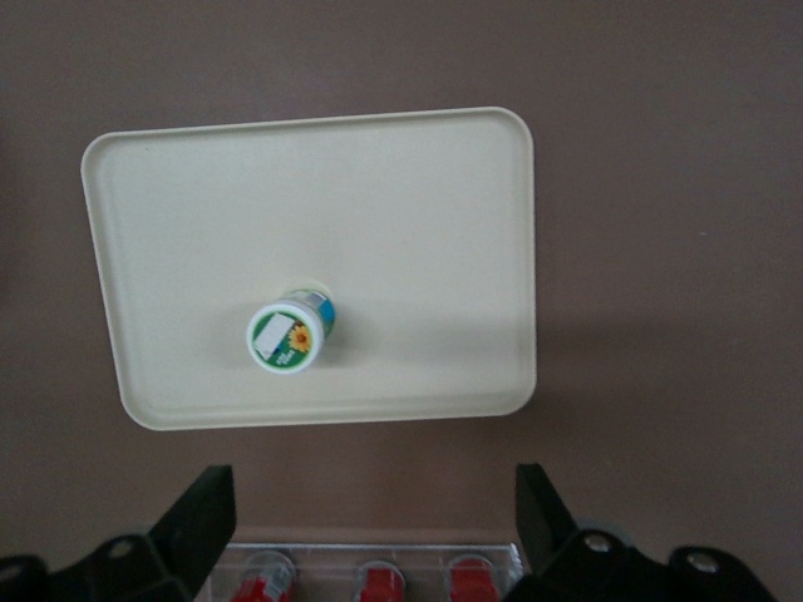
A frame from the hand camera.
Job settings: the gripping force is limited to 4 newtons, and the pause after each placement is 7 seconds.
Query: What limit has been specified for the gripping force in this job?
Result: The gripping force is limited to 4 newtons.
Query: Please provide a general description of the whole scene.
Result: A cream-coloured rectangular tray rests on a brown surface, and a small white container with a green, flower-decorated label on its lid stands on it. Along the lower edge, two black gripper fingers are visible on either side of a clear container holding several items with red parts.
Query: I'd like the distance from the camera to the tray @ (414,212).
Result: About 16.5 inches
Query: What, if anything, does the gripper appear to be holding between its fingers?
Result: Possibly the clear container
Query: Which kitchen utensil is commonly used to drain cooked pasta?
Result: A colander
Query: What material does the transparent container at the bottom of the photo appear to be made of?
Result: Clear plastic
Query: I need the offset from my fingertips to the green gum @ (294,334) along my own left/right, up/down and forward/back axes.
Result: Left by 2.9 inches, then up by 0.2 inches, then forward by 7.9 inches
